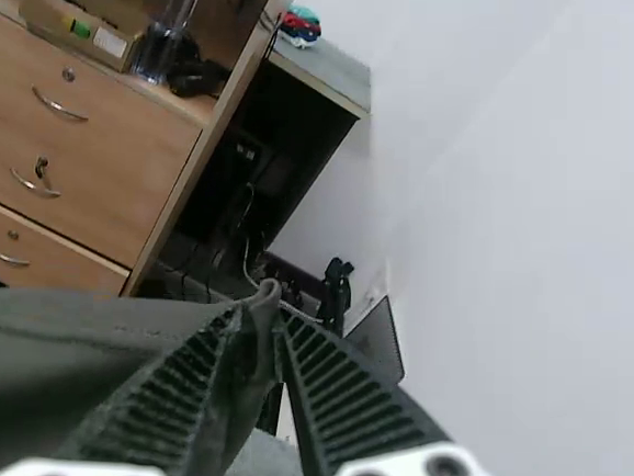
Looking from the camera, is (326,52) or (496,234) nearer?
(496,234)

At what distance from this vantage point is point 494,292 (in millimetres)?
913

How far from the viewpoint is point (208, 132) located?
86.0 cm

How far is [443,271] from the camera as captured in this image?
1.09 metres

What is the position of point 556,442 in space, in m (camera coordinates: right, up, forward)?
(0.303, -0.259, 0.647)

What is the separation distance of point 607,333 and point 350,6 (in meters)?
1.18

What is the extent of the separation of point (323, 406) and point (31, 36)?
926mm

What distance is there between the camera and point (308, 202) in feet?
5.00

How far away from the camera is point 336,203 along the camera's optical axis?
151.5cm

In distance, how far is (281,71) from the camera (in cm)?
122.9

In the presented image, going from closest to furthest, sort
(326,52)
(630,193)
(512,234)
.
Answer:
(630,193) < (512,234) < (326,52)

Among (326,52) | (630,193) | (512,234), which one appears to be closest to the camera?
(630,193)

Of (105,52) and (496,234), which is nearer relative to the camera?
(105,52)

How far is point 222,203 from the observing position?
1.40 metres

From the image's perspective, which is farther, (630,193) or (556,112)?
(556,112)

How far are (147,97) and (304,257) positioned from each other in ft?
2.86

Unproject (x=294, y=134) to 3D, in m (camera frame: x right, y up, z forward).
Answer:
(-0.059, 0.274, 1.311)

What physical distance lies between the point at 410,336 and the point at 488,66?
0.77 metres

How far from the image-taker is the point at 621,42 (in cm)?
97.9

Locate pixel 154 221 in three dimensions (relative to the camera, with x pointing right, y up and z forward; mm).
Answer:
(-312, 33, 944)

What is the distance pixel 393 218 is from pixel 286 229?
1.085 feet

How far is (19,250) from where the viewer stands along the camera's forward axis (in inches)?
38.26

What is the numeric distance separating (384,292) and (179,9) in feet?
2.63
